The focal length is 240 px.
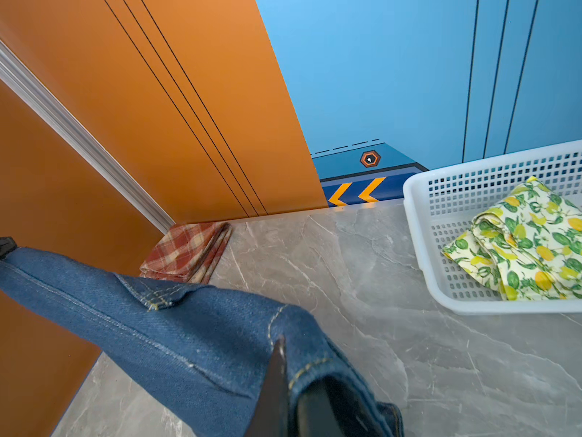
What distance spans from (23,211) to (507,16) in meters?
1.024

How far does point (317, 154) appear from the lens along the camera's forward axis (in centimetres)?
59.5

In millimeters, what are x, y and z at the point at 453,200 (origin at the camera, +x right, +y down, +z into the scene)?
(330, -34, 492)

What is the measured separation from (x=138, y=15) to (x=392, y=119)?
525 mm

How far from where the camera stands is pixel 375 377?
0.396 metres

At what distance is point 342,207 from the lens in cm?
66.8

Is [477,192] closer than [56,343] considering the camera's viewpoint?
Yes

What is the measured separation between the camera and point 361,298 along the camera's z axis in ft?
1.591

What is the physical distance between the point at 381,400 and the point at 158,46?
0.716m

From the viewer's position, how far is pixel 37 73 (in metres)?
0.593

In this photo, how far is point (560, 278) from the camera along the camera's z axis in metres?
0.343

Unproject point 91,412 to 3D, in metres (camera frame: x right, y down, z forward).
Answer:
(-0.435, 0.398, 0.552)

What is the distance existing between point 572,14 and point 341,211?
48.5cm

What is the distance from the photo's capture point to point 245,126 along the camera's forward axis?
57.9 cm

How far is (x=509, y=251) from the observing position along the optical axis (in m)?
0.371

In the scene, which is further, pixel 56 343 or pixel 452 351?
pixel 56 343

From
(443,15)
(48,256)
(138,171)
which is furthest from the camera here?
(138,171)
